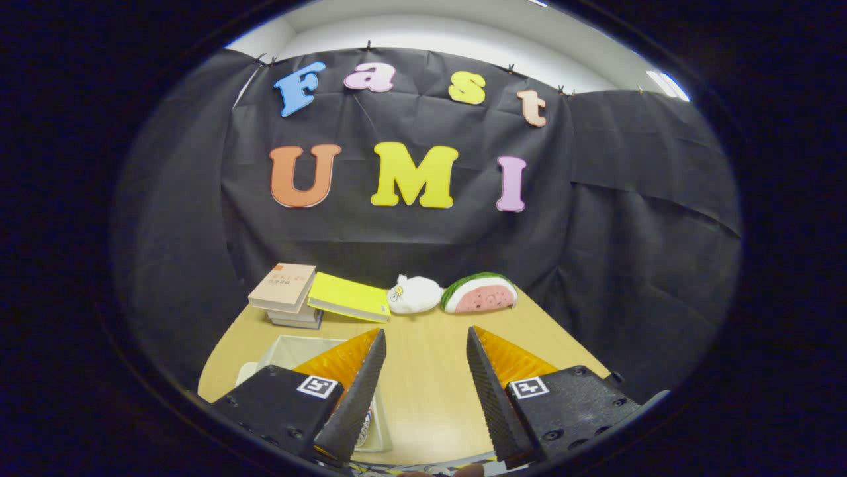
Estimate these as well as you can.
**For the wooden table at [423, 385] and the white plush toy, whose distance to the camera is larger? Reply in plain English.**
Between the white plush toy and the wooden table, the one that lies farther from the camera is the white plush toy.

**For the yellow book and the storage box, whose distance to the camera is larger? Reply in plain English.**
Between the storage box and the yellow book, the one that lies farther from the camera is the yellow book.

**Test: the white plush toy width greater than 40cm?**
nope

**Depth estimate for the watermelon-slice plush, please. I need it in centimeters. Reply in plain English.**
The watermelon-slice plush lies at roughly 68cm from the camera.

**Please determine how far apart the watermelon-slice plush at [480, 293] and the wooden table are. I need it in centimeters. Reply in plain English.**
Measured in 3D, the distance from the watermelon-slice plush to the wooden table is 39cm.

